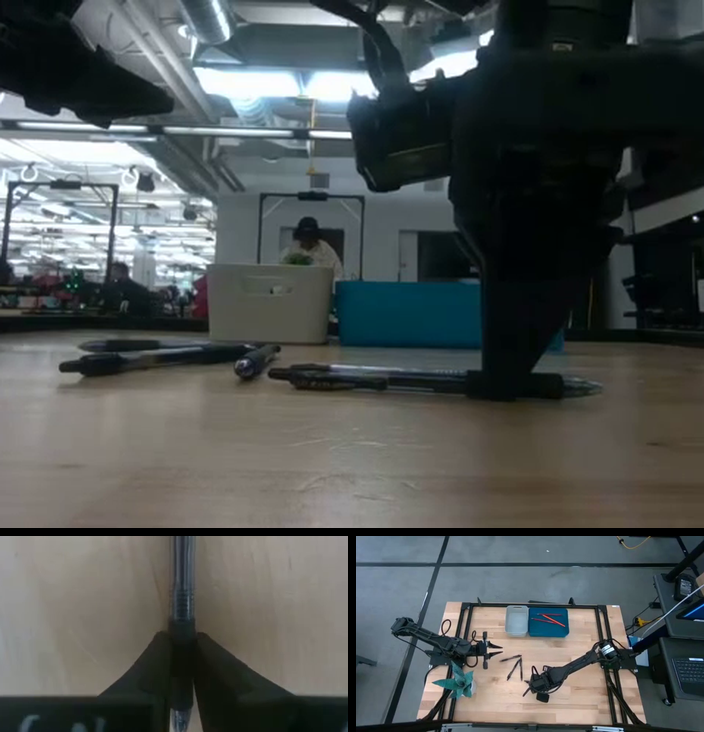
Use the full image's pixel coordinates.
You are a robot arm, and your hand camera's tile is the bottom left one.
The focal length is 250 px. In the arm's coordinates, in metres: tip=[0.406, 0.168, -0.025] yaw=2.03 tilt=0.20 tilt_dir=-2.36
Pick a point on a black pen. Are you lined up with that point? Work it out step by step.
Black pen: pixel (181, 542)
Spot straight below the gripper: (183, 647)
Gap right in the image ≈ -0.002 m
Gap up in the image ≈ 0.042 m
Image right, in the arm's axes = (cos(yaw), sin(yaw)) = (cos(2.03), sin(2.03)) = (-0.443, 0.896)
Image up, in the arm's axes = (-sin(yaw), cos(yaw)) = (-0.896, -0.443)
Move = gap right * image right + gap up * image up = -0.002 * (-0.443, 0.896) + 0.042 * (-0.896, -0.443) = (-0.037, -0.020) m
Target = tip + move = (0.406, 0.168) + (-0.037, -0.020) = (0.369, 0.148) m
Distance to move = sqrt((-0.037)^2 + (-0.020)^2) = 0.042 m
Lined up (within 0.02 m)? 0.042 >= 0.02, so no
